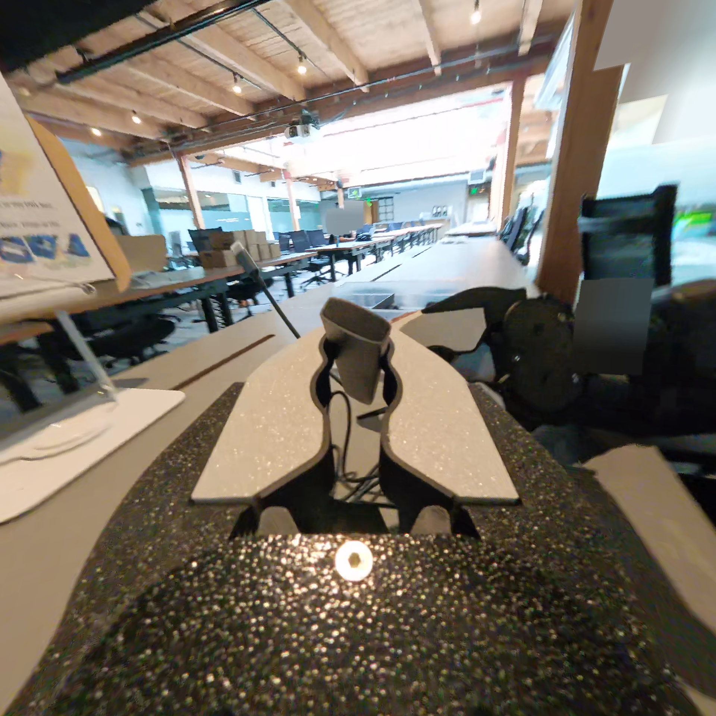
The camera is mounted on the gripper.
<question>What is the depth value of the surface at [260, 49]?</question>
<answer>439 cm.</answer>
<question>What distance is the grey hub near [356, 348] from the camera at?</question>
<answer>Close to 10 cm.</answer>
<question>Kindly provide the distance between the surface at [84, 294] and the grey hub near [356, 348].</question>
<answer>Close to 46 cm.</answer>
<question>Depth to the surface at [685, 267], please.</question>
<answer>Somewhere near 281 cm.</answer>
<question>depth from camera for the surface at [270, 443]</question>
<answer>7 cm or so.</answer>
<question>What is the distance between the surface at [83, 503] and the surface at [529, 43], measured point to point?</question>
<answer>Straight line: 657 cm.</answer>
